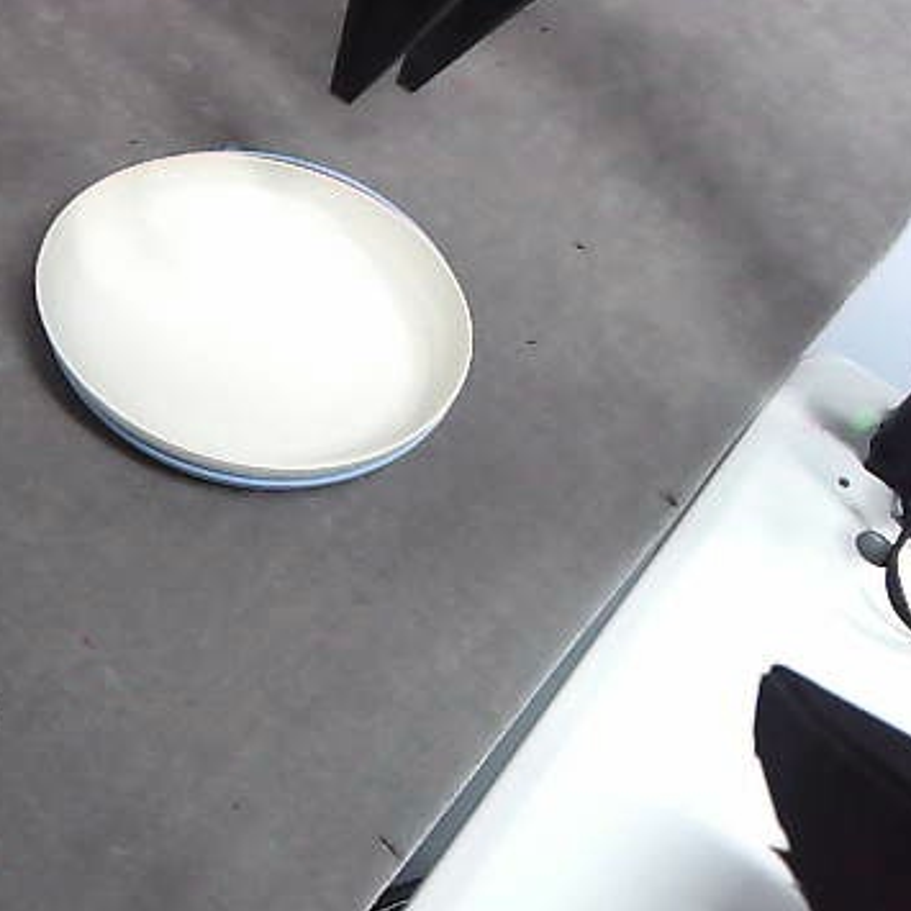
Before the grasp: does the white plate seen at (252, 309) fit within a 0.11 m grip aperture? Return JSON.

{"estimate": false}

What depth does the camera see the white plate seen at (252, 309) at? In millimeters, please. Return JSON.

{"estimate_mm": 560}

